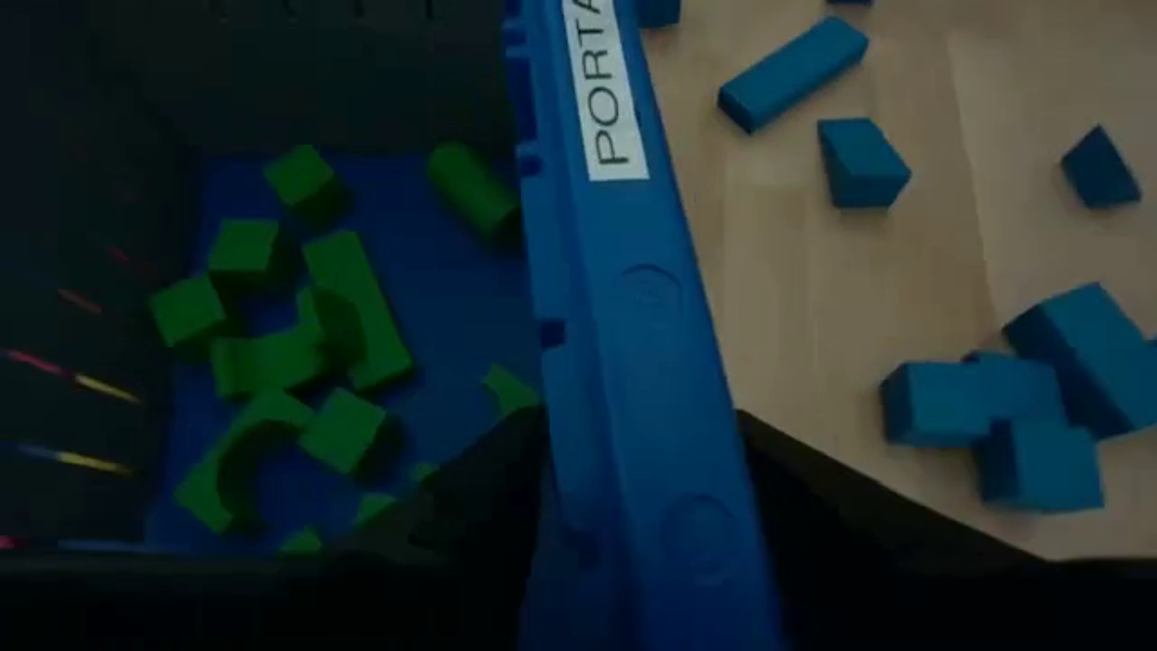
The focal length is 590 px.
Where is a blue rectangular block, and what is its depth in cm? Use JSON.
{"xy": [825, 51], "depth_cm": 31.1}
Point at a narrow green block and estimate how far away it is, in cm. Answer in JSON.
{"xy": [214, 490], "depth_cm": 21.1}
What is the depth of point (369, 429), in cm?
21.6
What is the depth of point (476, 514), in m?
0.066
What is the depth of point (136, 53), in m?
0.239
